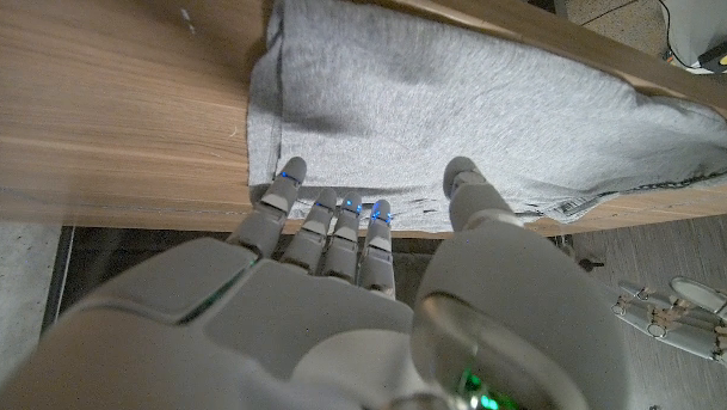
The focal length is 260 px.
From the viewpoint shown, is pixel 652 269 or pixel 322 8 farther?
pixel 652 269

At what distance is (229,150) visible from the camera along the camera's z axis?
0.836 feet

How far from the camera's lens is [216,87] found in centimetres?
17.1

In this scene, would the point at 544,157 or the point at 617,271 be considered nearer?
the point at 544,157

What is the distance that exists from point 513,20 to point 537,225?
2.262ft

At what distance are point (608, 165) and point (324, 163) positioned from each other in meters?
0.290

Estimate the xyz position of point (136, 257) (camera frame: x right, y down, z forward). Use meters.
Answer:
(-0.594, 0.128, 0.685)

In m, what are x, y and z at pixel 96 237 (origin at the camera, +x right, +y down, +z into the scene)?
(-0.685, 0.077, 0.671)

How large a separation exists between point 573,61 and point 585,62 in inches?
0.51

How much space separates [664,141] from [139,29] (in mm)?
382

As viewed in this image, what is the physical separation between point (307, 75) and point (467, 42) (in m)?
0.085

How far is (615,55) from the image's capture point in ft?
0.542

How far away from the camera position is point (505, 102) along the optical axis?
0.576ft

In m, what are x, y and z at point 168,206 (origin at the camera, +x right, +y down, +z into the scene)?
(-0.339, 0.003, 0.458)

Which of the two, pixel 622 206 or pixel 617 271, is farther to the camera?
pixel 617 271

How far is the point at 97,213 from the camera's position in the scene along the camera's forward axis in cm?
50.5

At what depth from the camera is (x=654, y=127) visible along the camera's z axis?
0.673 feet

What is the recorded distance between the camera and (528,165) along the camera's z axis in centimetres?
26.6

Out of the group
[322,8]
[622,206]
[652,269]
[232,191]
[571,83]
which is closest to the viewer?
[322,8]

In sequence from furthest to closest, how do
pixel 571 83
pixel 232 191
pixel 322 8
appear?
pixel 232 191 → pixel 571 83 → pixel 322 8

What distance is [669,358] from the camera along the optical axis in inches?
55.00

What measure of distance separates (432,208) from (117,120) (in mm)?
410

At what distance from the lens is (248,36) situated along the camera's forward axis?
0.134 metres
